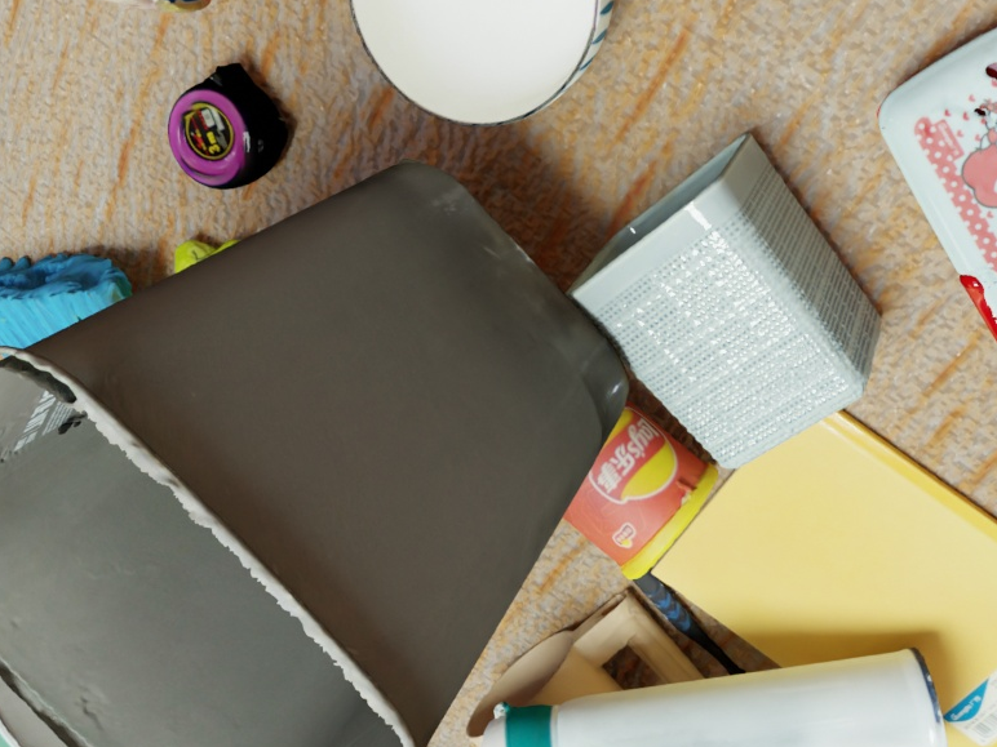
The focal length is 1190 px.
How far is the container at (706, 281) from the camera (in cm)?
52.9
